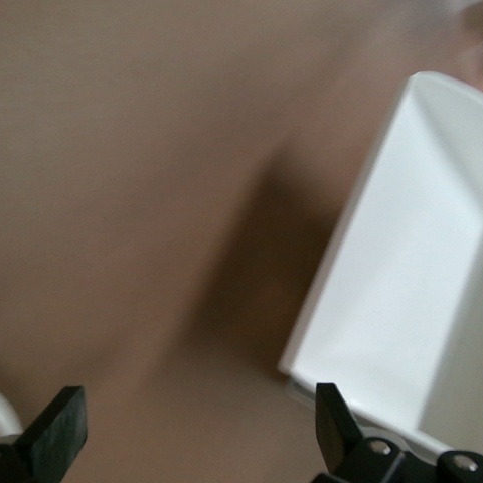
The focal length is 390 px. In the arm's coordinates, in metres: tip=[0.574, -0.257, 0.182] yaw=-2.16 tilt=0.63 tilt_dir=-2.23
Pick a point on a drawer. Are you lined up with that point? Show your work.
Drawer: at (426, 303)
Where the gripper would land if it went straight down: (76, 300)
Offset right in the picture ≈ 0.282 m
Offset up in the picture ≈ -0.023 m
Picture right, in the arm's axes = (cos(yaw), sin(yaw)) = (cos(-2.16), sin(-2.16)) = (-0.556, -0.831)
Picture up, in the arm's axes = (-sin(yaw), cos(yaw)) = (0.831, -0.556)
Move = offset right * picture right + offset up * picture up = 0.282 * (-0.556, -0.831) + (-0.023) * (0.831, -0.556) = (-0.176, -0.222) m
Target = tip + move = (0.574, -0.257) + (-0.176, -0.222) = (0.398, -0.479) m
Distance to move = sqrt((-0.176)^2 + (-0.222)^2) = 0.283 m
Lined up (within 0.02 m)? 0.283 >= 0.02, so no
